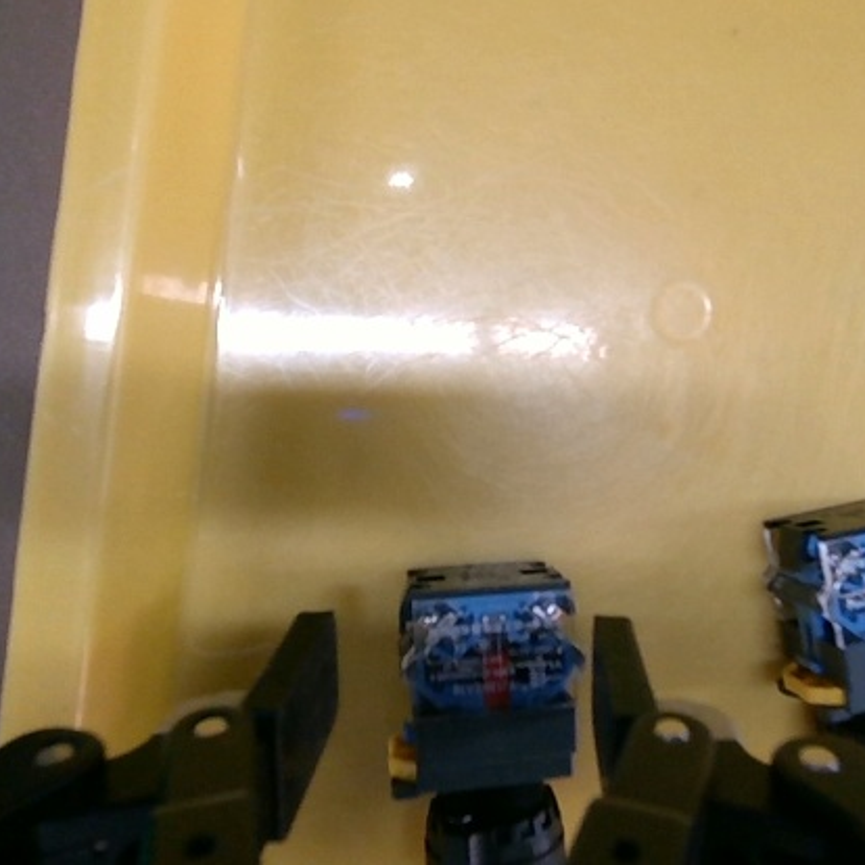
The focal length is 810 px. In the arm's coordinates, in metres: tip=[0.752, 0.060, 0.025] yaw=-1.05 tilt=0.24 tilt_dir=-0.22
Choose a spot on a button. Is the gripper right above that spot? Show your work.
Button: at (489, 669)
Going straight down, the gripper lands at: (468, 661)
Gap right in the image ≈ 0.003 m
Gap up in the image ≈ -0.002 m
Image right, in the arm's axes = (cos(yaw), sin(yaw)) = (cos(-1.05), sin(-1.05)) = (0.498, -0.867)
Image up, in the arm's axes = (-sin(yaw), cos(yaw)) = (0.867, 0.498)
Move = gap right × image right + gap up × image up = 0.003 × (0.498, -0.867) + (-0.002) × (0.867, 0.498) = (0.000, -0.004) m
Goal = tip + move = (0.752, 0.060) + (0.000, -0.004) = (0.752, 0.056) m
Length of the move = √(0.000² + (-0.004)²) = 0.004 m
Lined up (within 0.02 m)? 0.004 < 0.02, so yes
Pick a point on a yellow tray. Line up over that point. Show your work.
Yellow tray: at (579, 178)
Going straight down, the gripper lands at: (468, 661)
Gap right in the image ≈ 0.030 m
Gap up in the image ≈ 0.106 m
Image right, in the arm's axes = (cos(yaw), sin(yaw)) = (cos(-1.05), sin(-1.05)) = (0.498, -0.867)
Image up, in the arm's axes = (-sin(yaw), cos(yaw)) = (0.867, 0.498)
Move = gap right × image right + gap up × image up = 0.030 × (0.498, -0.867) + 0.106 × (0.867, 0.498) = (0.107, 0.027) m
Goal = tip + move = (0.752, 0.060) + (0.107, 0.027) = (0.859, 0.087) m
Length of the move = √(0.107² + 0.027²) = 0.110 m
Already lined up (within 0.02 m)? 0.110 ≥ 0.02, so no
